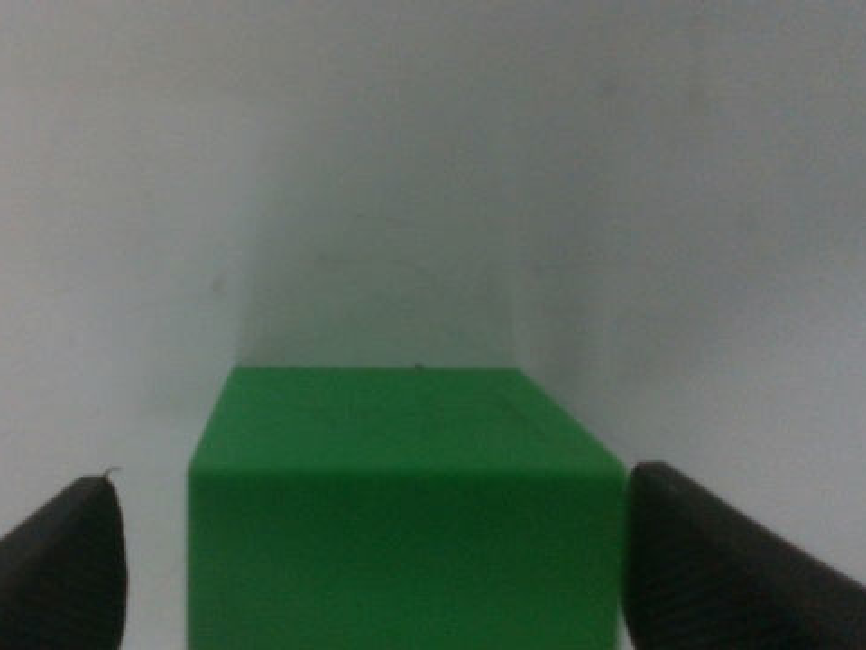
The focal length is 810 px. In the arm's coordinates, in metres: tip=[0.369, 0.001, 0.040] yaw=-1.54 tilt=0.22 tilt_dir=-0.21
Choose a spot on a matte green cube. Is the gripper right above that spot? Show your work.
Matte green cube: at (401, 506)
Where the gripper would land: (377, 525)
Offset right in the picture ≈ 0.001 m
Offset up in the picture ≈ 0.012 m
Picture right, in the arm's axes = (cos(yaw), sin(yaw)) = (cos(-1.54), sin(-1.54)) = (0.031, -1.000)
Picture up, in the arm's axes = (-sin(yaw), cos(yaw)) = (1.000, 0.031)
Move = offset right × picture right + offset up × picture up = 0.001 × (0.031, -1.000) + 0.012 × (1.000, 0.031) = (0.012, -0.001) m
New position = tip + move = (0.369, 0.001) + (0.012, -0.001) = (0.381, 0.000) m
Distance to move = √(0.012² + (-0.001)²) = 0.012 m
Lined up (within 0.02 m)? 0.012 < 0.02, so yes
